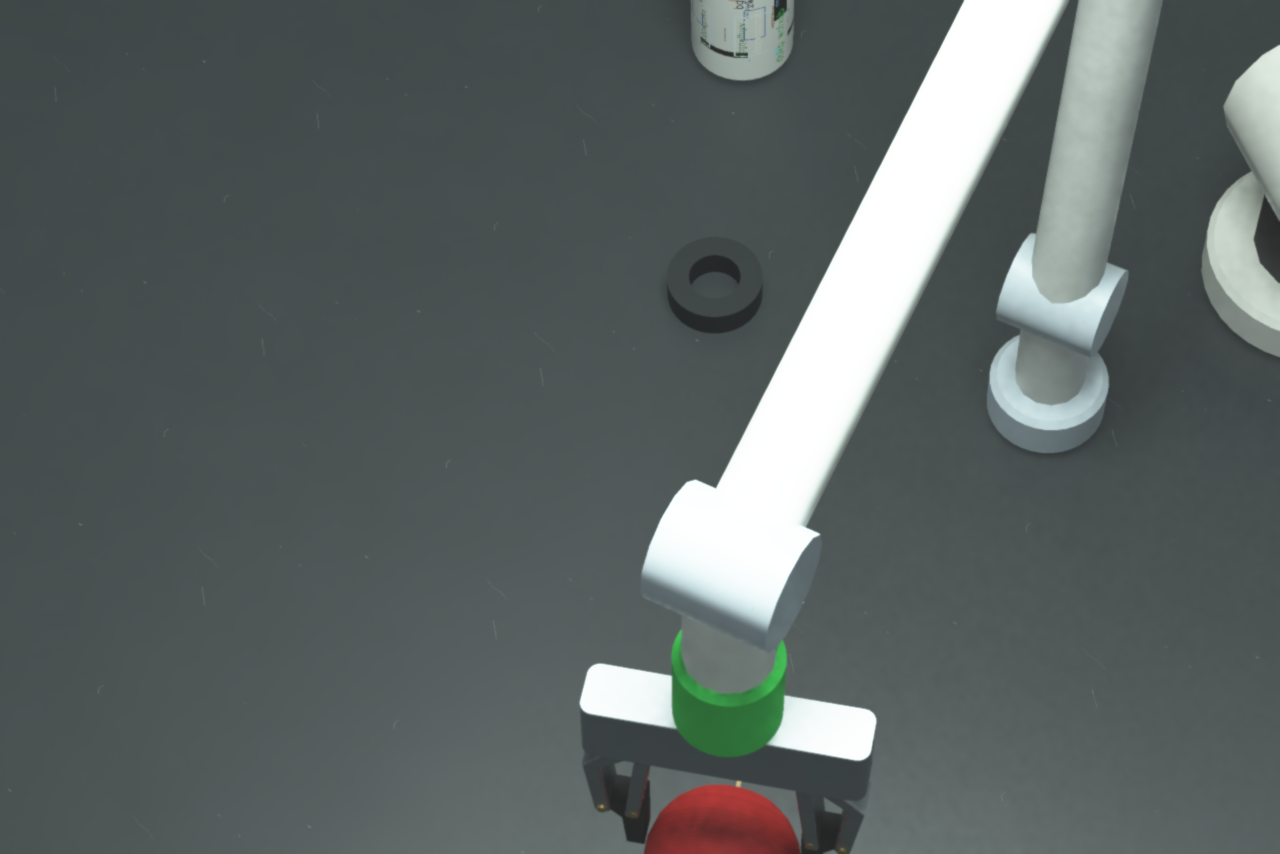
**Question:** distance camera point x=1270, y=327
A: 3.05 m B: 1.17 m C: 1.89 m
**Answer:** C

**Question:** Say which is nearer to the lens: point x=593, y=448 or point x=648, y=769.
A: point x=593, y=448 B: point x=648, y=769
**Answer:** B

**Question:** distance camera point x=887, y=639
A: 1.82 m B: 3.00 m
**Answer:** A

